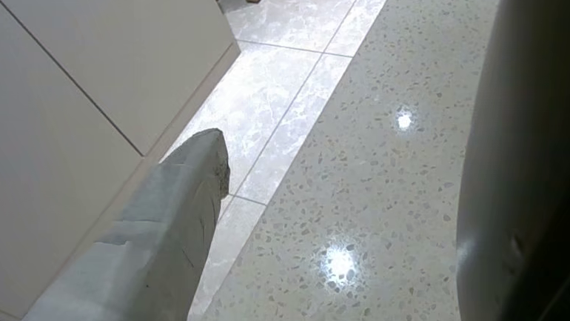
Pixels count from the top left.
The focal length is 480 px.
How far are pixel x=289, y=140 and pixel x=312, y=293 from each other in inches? Best guess: 47.9 inches.
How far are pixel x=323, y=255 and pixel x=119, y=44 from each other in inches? Best guess: 48.8 inches.
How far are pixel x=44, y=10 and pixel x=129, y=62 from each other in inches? Best guess: 10.4 inches.
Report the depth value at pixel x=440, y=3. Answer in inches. 13.7 inches or so.
